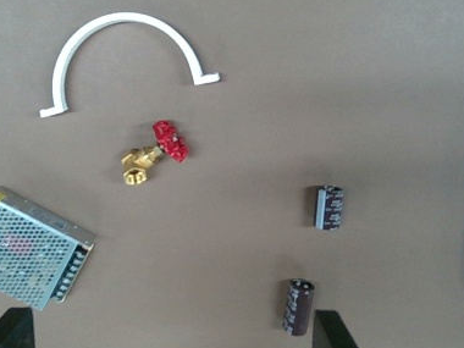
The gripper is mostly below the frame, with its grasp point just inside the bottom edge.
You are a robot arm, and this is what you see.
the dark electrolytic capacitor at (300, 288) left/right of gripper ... right
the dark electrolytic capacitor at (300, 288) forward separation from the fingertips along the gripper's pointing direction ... 385 millimetres
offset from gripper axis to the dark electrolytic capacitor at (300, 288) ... 126 millimetres right and 128 millimetres down
